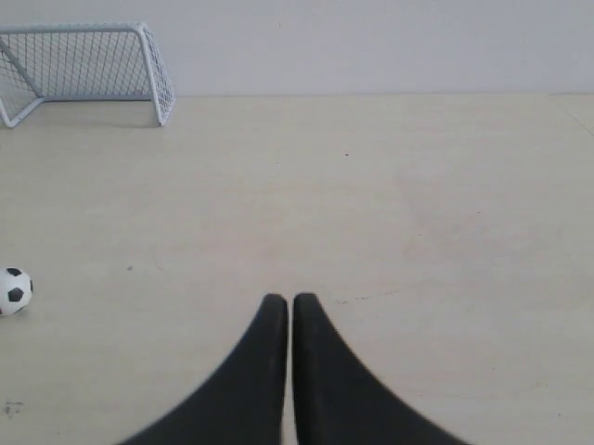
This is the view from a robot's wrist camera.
Less than 16 cm from the camera: is that where the ball at column 14, row 292 is? Write 1 for yes and 0 for no. 0
How far does the camera sit from the goal at column 88, row 69? Reply in plain English. Looks like 61.9 cm.
Estimate the camera's range to the surface at column 561, row 272. Reply in plain English. That's 36.7 cm.
